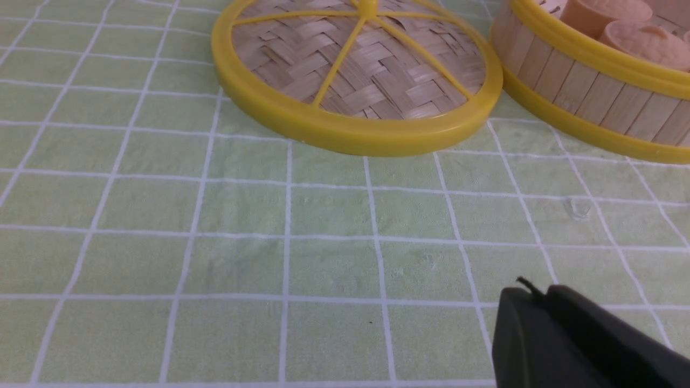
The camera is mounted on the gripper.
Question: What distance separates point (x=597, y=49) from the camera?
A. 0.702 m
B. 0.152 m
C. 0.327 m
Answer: C.

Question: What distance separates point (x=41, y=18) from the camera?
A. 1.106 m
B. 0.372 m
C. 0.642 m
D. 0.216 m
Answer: B.

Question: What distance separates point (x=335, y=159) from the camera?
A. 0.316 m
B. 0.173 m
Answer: A.

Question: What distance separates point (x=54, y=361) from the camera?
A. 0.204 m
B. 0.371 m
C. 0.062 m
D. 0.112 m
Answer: A.

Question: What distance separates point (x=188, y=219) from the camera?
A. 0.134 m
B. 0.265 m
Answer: B.

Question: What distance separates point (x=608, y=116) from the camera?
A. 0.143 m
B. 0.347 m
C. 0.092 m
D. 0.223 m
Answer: B.

